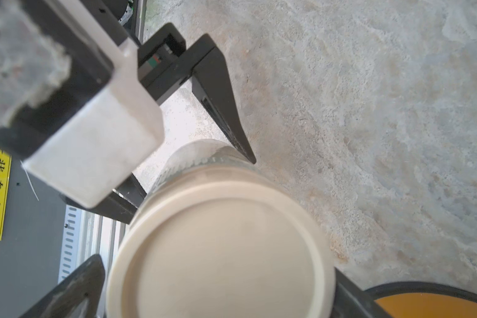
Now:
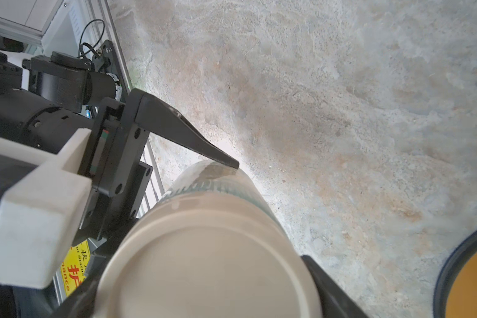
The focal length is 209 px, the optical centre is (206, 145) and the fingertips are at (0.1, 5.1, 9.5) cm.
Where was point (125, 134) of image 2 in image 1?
[177, 74]
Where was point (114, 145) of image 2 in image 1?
[159, 79]
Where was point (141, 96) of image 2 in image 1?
[212, 48]
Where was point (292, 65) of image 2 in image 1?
[312, 94]
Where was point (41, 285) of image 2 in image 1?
[90, 205]
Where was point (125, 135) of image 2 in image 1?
[177, 76]
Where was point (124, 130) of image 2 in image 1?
[178, 70]
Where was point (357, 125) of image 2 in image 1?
[337, 171]
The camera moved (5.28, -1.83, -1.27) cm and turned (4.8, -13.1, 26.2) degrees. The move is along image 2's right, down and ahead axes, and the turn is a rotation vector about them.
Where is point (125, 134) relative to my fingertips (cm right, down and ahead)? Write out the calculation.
Match in image 1: (177, 74)
Lens distortion: small
Corrected for the turn = (177, 74) rotated by (-4.8, 13.1, -26.2) degrees = (200, 102)
Disparity in x = 200 - 125 = 75 px
Pixels from centre = 200 - 206 = -6 px
Depth = (focal length · move right - pixels from centre · move ahead) / disparity = (209 · 5.28 - (-6) · (-1.27)) / 75 = (1103.52 - 7.62) / 75 = 1095.9 / 75 = 14.6 cm
Right of the camera = (x - centre x) · depth / focal length = (125 - 206) · 14.6 / 209 = -5.7 cm
Down from the camera = (y - centre y) · depth / focal length = (134 - 145) · 14.6 / 209 = -0.8 cm
Offset = (right, down, depth) - fingertips = (-5.7, -0.8, 14.6) - (0.1, 5.1, 9.5) = (-5.8, -5.9, 5.1) cm
Would closing now pinch that exact spot? no
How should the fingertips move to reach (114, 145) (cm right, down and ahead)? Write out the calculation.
Match in image 1: (159, 79)
Lens distortion: small
Corrected for the turn = (159, 79) rotated by (-4.8, 13.1, -26.2) degrees = (187, 115)
Disparity in x = 187 - 114 = 73 px
Pixels from centre = 187 - 206 = -19 px
Depth = (focal length · move right - pixels from centre · move ahead) / disparity = (209 · 5.28 - (-19) · (-1.27)) / 73 = (1103.52 - 24.13) / 73 = 1079.39 / 73 = 14.8 cm
Right of the camera = (x - centre x) · depth / focal length = (114 - 206) · 14.8 / 209 = -6.5 cm
Down from the camera = (y - centre y) · depth / focal length = (145 - 145) · 14.8 / 209 = 0.0 cm
Offset = (right, down, depth) - fingertips = (-6.5, 0.0, 14.8) - (0.1, 5.1, 9.5) = (-6.6, -5.1, 5.3) cm
Would closing now pinch that exact spot? no
